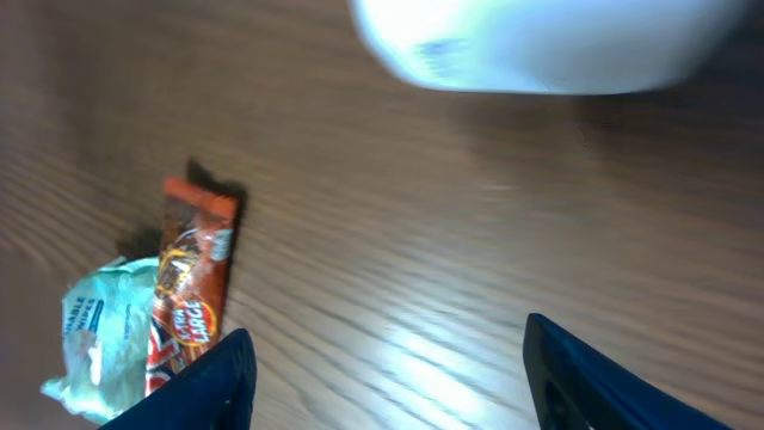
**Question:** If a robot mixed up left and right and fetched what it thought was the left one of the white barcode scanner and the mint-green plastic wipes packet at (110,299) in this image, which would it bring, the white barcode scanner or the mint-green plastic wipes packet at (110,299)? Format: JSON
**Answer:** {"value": "the white barcode scanner"}

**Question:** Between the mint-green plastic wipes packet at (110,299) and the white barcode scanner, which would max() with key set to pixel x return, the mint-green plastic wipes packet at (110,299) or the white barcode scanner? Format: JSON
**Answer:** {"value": "the white barcode scanner"}

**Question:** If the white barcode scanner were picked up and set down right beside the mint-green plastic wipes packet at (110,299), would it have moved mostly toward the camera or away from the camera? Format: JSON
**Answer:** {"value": "away from the camera"}

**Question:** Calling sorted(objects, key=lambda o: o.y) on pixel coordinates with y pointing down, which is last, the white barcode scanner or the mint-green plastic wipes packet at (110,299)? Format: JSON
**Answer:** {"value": "the mint-green plastic wipes packet"}

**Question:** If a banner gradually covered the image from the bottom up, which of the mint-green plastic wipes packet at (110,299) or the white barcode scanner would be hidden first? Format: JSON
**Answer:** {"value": "the mint-green plastic wipes packet"}

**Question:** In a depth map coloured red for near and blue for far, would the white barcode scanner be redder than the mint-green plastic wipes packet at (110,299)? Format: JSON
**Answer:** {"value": "yes"}

